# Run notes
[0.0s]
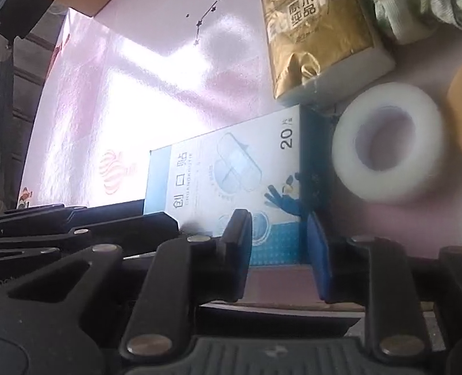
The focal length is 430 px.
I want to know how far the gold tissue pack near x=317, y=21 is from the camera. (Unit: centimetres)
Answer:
Approx. 17.8 cm
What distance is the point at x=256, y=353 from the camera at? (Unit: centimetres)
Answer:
Approx. 6.5 cm
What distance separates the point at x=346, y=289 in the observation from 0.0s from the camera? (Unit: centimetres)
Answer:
Approx. 10.1 cm
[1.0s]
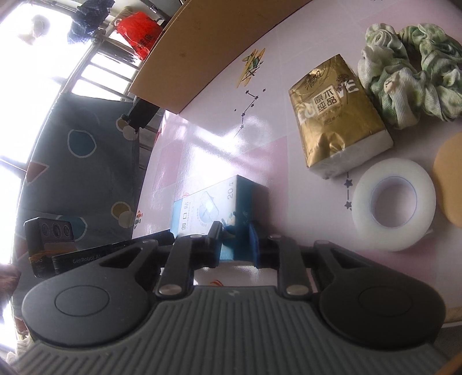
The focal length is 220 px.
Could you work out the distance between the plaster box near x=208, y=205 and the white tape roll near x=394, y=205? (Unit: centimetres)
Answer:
Approx. 14.0 cm
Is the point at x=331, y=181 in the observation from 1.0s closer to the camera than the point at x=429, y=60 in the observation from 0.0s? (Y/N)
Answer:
Y
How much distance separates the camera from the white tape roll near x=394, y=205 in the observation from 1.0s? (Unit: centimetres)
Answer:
Approx. 9.0 cm
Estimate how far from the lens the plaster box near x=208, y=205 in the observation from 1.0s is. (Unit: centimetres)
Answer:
Approx. 18.2 cm
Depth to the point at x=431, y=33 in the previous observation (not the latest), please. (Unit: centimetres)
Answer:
Approx. 15.7 cm
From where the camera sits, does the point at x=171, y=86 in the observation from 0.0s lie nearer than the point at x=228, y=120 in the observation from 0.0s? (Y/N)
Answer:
N
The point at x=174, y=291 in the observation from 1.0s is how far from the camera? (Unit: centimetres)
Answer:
Approx. 6.1 cm
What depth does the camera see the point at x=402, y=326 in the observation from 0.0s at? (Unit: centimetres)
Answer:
Approx. 6.9 cm
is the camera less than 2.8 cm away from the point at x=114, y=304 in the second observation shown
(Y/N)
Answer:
N
